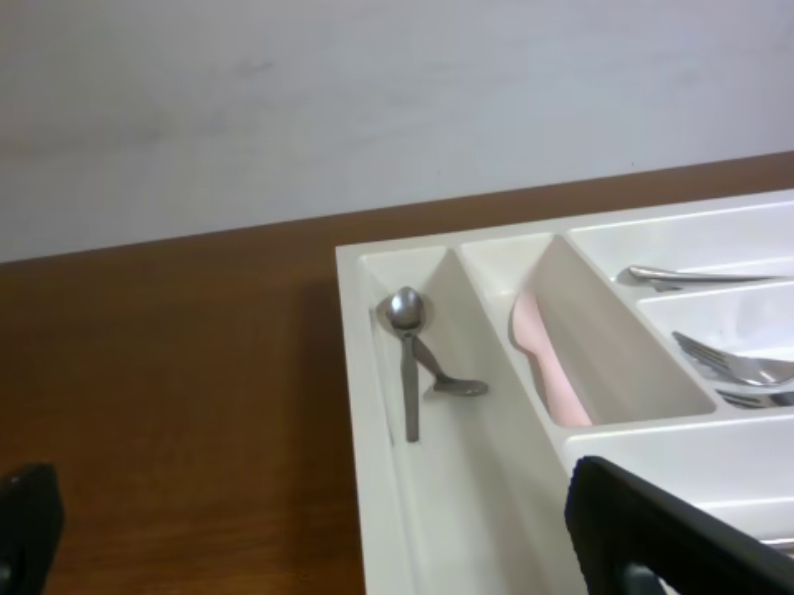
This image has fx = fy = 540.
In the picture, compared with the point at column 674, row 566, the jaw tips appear higher.
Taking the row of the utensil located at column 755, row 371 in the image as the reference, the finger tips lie below it.
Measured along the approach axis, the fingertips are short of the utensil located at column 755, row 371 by 8.2 in.
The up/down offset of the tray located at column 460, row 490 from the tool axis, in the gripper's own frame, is 5.9 in down.
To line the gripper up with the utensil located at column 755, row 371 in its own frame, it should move 10.7 in right and 4.5 in down.
